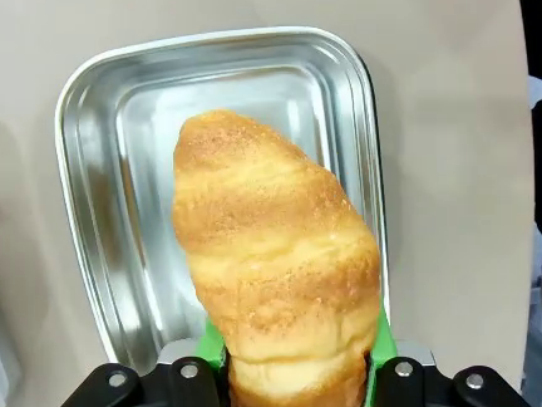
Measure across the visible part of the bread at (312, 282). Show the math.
True size ≈ 4.8 cm
Endpoints: (201, 304), (381, 270)
Size in the image = √((381 - 201)² + (304 - 270)²) = 183 px
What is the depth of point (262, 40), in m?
0.171
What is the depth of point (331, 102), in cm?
21.0
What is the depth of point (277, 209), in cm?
10.7
